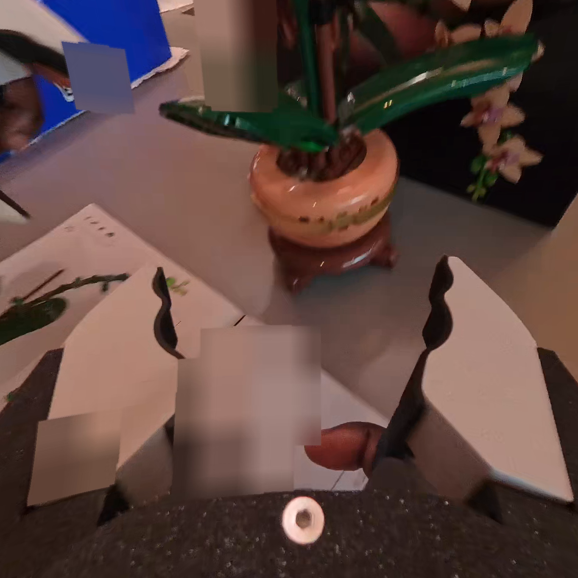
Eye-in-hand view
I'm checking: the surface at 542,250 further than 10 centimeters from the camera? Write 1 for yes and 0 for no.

1

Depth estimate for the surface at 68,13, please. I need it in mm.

359 millimeters from the camera.

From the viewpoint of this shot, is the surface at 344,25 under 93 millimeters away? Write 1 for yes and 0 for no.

0

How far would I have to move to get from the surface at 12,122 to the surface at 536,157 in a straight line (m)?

0.280 meters or so.

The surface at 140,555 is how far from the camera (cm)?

Approximately 4.7 centimeters.

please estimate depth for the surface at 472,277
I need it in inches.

Depth: 4.2 inches.

